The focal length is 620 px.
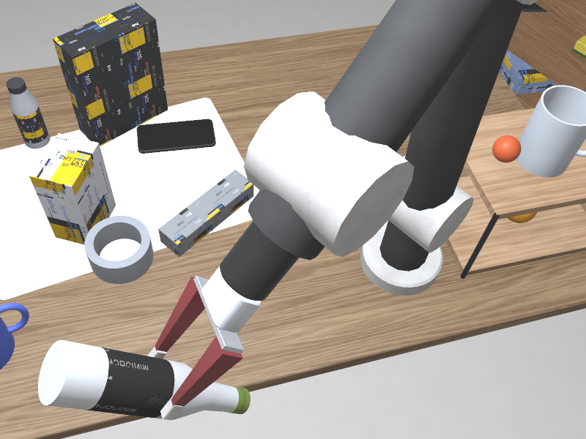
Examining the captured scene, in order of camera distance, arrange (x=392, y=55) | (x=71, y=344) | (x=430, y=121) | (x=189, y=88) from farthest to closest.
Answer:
(x=189, y=88) → (x=430, y=121) → (x=71, y=344) → (x=392, y=55)

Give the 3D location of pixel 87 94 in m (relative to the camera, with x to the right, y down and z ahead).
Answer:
(-0.358, -0.219, 1.082)

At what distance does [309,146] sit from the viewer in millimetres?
519

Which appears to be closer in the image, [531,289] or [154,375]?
[154,375]

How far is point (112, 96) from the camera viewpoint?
1.128 meters

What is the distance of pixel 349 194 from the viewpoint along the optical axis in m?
0.497

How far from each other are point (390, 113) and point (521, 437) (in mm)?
1424

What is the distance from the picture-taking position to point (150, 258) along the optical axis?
1028mm

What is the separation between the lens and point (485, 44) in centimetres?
62.7

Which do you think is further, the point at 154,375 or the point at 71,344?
the point at 154,375

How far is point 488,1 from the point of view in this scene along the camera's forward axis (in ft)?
1.737

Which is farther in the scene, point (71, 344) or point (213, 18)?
point (213, 18)

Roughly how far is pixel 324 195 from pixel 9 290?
69.6cm

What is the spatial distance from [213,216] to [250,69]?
0.431 metres

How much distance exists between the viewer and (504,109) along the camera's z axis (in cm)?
132.2

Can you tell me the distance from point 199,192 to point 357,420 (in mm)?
858

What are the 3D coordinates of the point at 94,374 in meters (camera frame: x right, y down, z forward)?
(-0.184, 0.144, 0.576)

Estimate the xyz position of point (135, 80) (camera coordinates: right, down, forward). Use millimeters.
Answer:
(-289, -255, 1143)

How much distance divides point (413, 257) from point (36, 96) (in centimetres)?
81.9

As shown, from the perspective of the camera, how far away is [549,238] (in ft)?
3.642

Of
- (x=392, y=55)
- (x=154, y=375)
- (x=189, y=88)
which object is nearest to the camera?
(x=392, y=55)

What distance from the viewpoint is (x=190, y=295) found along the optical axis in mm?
642

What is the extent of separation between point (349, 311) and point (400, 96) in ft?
1.808
